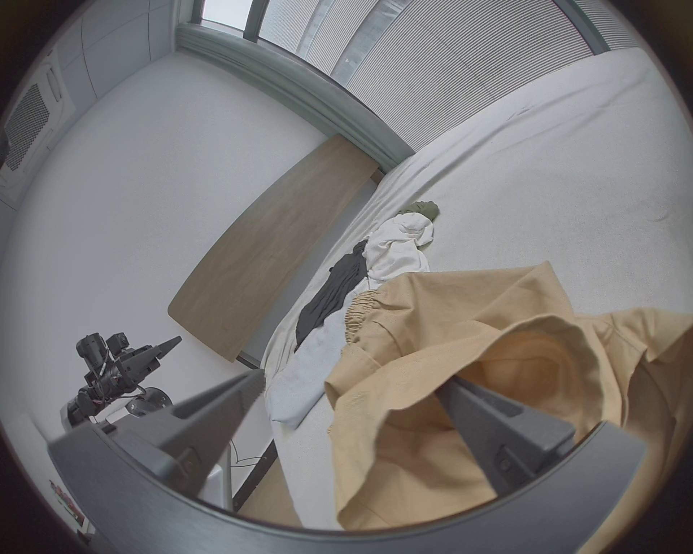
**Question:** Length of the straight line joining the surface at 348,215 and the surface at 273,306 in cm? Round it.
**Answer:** They're about 69 cm apart.

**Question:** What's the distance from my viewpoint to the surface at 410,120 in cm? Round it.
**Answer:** Close to 94 cm.

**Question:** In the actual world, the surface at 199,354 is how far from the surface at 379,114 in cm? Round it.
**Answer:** Close to 177 cm.

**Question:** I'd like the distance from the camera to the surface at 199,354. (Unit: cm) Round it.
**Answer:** That's 72 cm.

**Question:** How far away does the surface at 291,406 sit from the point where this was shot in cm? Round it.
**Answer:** 30 cm from the camera.

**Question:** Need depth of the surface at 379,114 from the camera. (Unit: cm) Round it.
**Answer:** Somewhere near 101 cm.

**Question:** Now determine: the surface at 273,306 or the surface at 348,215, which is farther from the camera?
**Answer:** It would be the surface at 348,215.

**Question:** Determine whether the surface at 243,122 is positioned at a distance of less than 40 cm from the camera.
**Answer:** no

